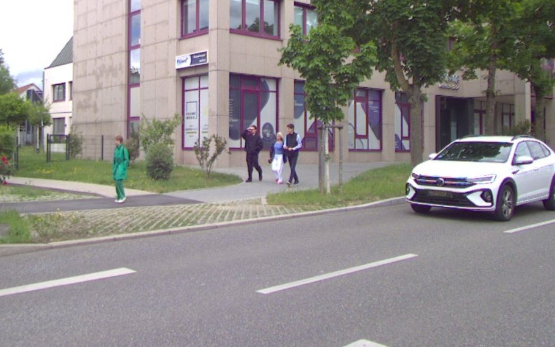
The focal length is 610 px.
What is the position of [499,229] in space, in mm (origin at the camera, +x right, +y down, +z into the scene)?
(3400, 820, 10497)

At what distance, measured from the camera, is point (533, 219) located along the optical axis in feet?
38.9

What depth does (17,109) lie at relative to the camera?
30.2 m

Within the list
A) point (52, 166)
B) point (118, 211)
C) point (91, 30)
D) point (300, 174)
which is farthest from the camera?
point (91, 30)

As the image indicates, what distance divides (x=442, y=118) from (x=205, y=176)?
60.9ft

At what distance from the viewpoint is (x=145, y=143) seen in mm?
20861

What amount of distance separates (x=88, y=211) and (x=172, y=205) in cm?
221

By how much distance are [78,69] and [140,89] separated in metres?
6.32

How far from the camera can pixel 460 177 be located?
39.6 feet

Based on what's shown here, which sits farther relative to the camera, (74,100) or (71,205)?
(74,100)

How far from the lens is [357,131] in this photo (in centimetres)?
3023

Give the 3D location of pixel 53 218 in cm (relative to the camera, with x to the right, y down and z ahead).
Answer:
(-377, 76, 989)

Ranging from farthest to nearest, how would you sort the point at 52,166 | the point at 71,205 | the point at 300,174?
the point at 52,166, the point at 300,174, the point at 71,205

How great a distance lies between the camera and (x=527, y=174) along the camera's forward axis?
12.5 metres

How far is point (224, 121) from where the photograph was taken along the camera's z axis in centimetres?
2341

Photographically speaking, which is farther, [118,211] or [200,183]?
[200,183]

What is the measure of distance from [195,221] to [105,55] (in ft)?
70.1

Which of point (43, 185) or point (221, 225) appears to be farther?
point (43, 185)

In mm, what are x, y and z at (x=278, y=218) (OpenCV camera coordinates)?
(-16, 744, 10898)

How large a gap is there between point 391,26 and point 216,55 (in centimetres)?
697

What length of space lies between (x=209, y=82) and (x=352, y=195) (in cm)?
1130

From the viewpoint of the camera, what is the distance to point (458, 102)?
123 feet

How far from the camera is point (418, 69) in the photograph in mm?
19150
